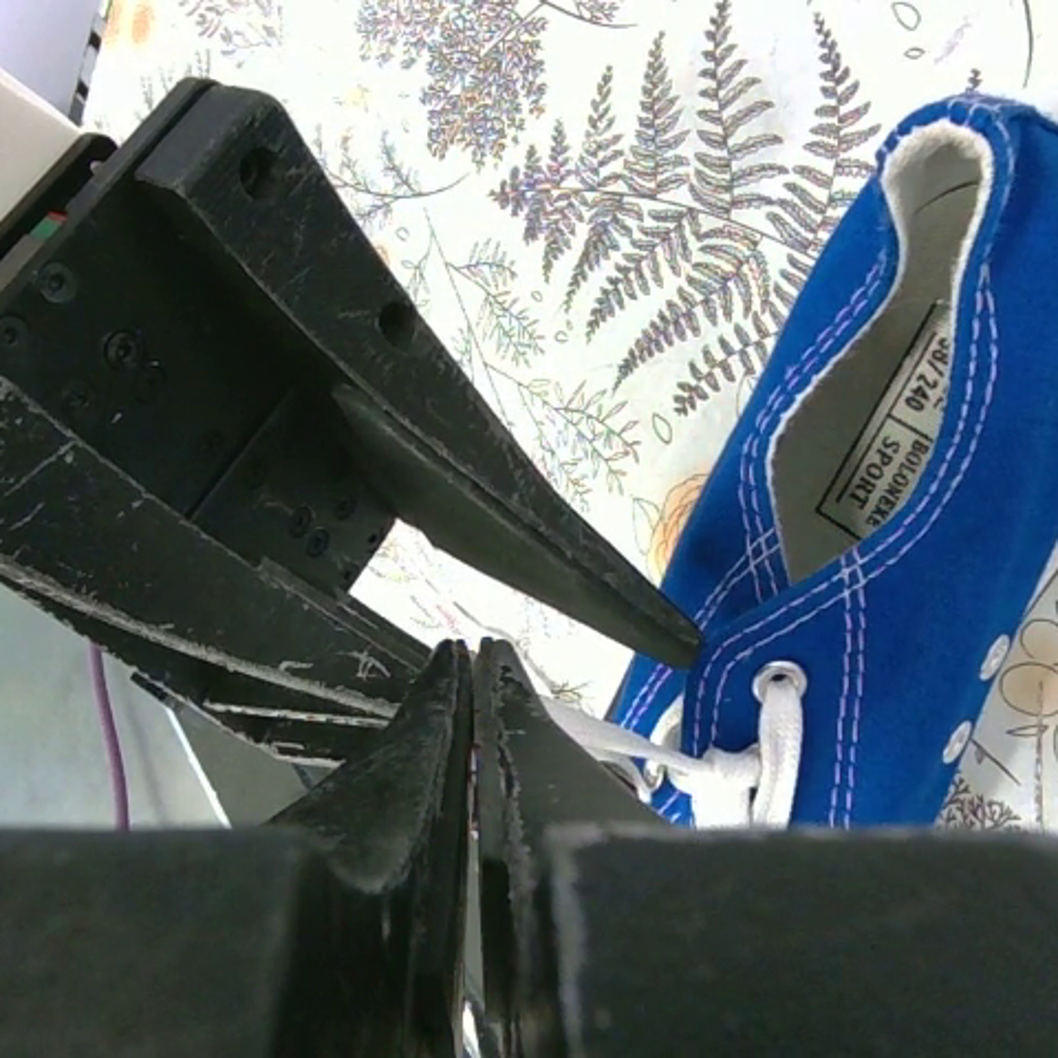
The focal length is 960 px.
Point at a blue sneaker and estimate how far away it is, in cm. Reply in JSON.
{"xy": [975, 380], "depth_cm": 14.2}
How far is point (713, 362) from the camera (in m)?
0.247
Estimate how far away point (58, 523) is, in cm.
13.0
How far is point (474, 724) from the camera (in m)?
0.109
